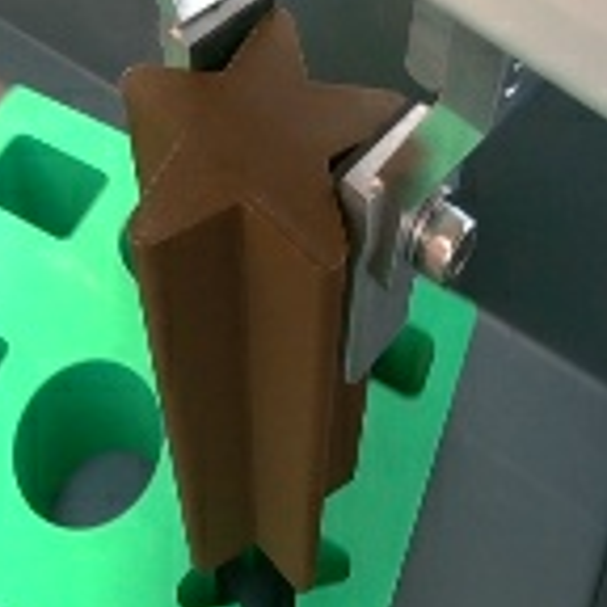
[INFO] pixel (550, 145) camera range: 29.4 cm
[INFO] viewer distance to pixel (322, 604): 20.5 cm
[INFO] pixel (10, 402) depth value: 23.2 cm
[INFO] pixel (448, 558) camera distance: 27.1 cm
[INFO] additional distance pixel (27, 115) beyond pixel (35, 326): 5.9 cm
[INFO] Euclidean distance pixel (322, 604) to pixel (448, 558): 8.5 cm
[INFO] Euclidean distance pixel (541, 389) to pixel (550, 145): 8.5 cm
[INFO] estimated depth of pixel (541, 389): 31.7 cm
